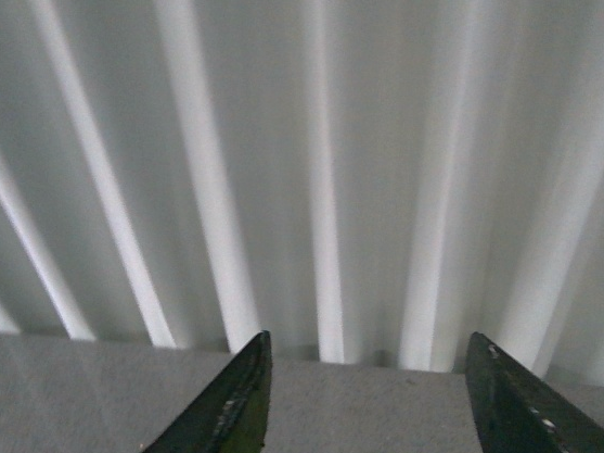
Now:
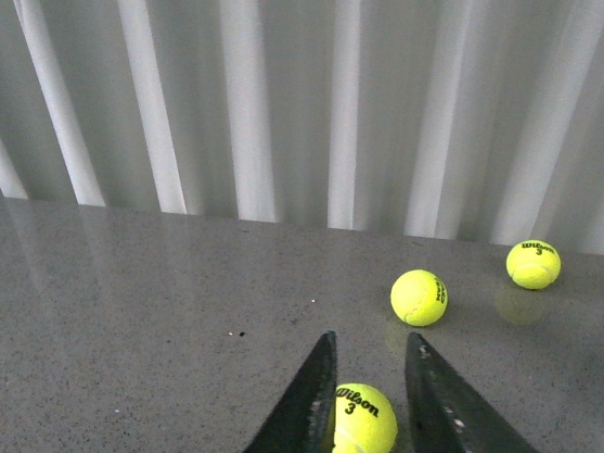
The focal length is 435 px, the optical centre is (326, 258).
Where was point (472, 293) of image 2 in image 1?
out of view
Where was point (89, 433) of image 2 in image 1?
out of view
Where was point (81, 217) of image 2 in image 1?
[72, 360]
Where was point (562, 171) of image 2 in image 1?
[561, 313]
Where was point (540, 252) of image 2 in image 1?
hidden
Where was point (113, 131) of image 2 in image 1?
[97, 275]
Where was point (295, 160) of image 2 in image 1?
[279, 303]
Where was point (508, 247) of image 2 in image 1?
hidden
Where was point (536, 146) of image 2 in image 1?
[531, 291]
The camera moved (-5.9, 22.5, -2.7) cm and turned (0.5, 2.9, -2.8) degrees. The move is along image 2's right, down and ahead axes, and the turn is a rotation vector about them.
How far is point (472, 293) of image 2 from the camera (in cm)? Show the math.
Same point in image 1: out of view, so can't triangulate
Depth ≈ 58.6 cm
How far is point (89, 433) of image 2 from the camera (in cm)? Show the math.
Same point in image 1: out of view, so can't triangulate
Depth ≈ 37.7 cm
